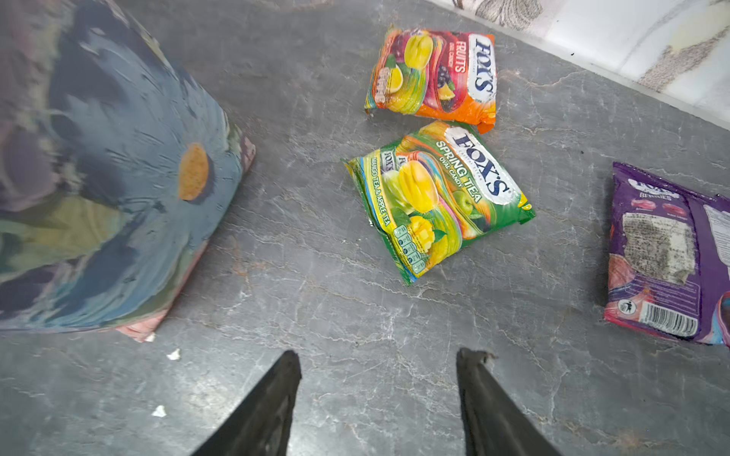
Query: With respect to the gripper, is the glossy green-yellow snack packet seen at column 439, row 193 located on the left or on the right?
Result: right
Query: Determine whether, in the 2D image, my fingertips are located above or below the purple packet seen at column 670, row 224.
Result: below
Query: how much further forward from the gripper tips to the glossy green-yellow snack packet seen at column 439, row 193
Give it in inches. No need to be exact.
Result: 7 inches
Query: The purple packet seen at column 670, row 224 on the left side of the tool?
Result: no
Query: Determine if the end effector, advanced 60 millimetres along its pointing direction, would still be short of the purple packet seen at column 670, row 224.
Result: yes
